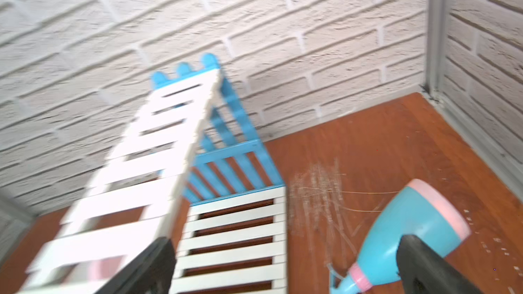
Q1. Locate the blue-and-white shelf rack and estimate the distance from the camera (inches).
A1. column 232, row 237, 17.4 in

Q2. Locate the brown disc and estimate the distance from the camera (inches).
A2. I don't see a brown disc.

